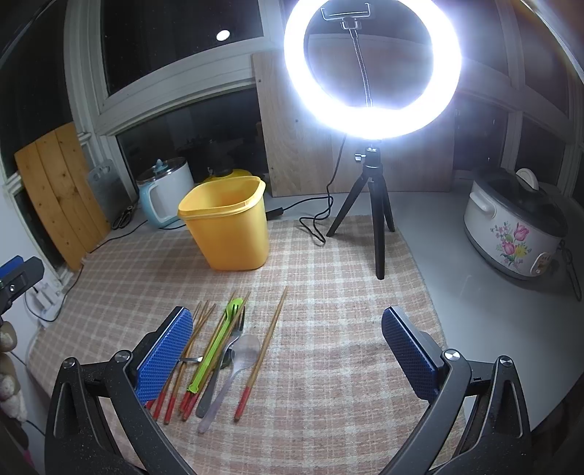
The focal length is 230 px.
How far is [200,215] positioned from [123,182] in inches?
26.61

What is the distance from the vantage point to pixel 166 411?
0.668 feet

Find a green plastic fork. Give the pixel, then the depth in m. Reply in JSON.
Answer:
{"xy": [215, 344], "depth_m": 0.288}

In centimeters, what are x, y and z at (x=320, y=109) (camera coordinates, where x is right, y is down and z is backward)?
(4.9, -20.3, -29.6)

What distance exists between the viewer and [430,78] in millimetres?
168

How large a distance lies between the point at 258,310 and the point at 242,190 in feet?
0.714

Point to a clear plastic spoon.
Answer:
(234,369)

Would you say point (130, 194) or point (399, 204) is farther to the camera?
point (130, 194)

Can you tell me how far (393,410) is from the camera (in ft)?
0.616

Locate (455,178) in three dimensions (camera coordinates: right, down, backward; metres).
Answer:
(0.600, -0.232, -0.619)

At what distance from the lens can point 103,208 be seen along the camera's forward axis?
602 millimetres

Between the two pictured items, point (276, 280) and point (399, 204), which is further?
point (399, 204)

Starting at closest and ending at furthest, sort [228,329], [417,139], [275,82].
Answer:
[228,329], [275,82], [417,139]

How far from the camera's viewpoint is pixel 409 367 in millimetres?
74

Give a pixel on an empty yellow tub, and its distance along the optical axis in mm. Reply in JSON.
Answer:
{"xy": [230, 223], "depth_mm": 329}

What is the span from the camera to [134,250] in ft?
1.676

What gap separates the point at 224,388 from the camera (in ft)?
0.784

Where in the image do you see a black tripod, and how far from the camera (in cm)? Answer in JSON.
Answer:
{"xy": [376, 205], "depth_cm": 32.3}

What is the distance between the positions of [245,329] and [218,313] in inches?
2.30

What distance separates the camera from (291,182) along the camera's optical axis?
592mm

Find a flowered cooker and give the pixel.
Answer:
[515,227]

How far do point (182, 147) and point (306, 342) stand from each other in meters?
0.705
